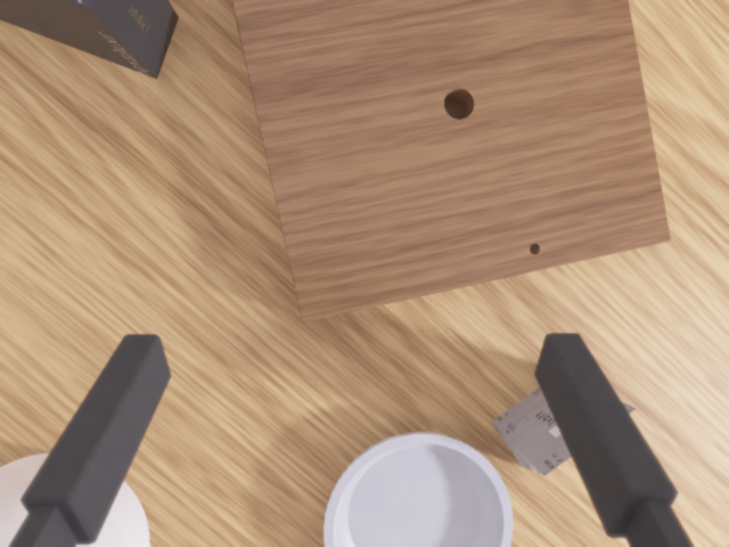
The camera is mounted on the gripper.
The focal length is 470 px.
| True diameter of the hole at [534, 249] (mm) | 6 |
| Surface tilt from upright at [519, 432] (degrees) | 0 |
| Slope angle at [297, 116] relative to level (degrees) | 0 |
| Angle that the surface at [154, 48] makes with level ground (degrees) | 90 |
